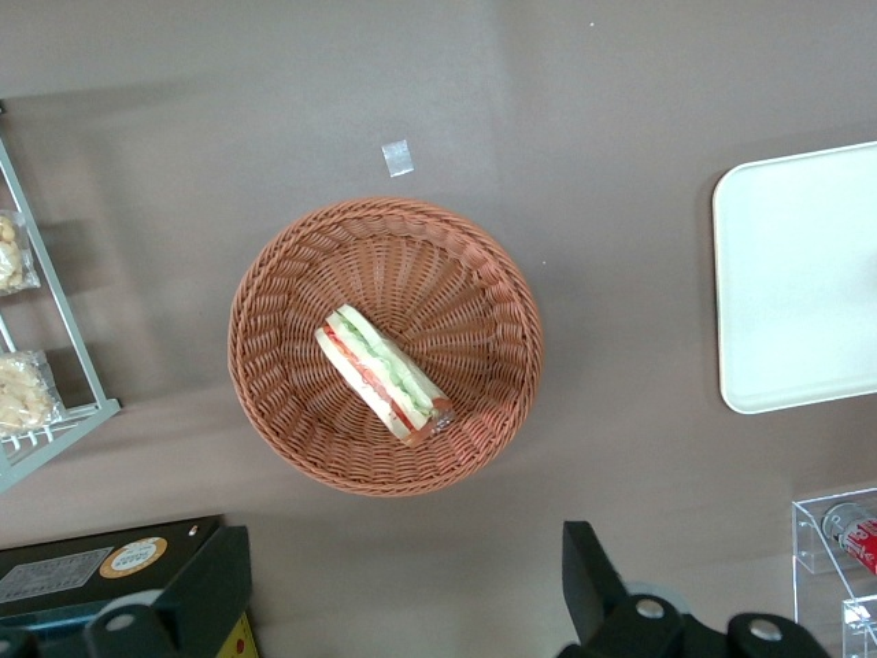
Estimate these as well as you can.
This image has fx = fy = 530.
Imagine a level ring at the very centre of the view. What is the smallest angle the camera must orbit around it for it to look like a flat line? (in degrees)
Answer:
77
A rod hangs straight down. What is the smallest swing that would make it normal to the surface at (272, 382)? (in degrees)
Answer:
61
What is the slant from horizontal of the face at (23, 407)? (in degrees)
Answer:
20
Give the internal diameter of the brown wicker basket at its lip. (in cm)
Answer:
27.5
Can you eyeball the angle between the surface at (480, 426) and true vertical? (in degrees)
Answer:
34
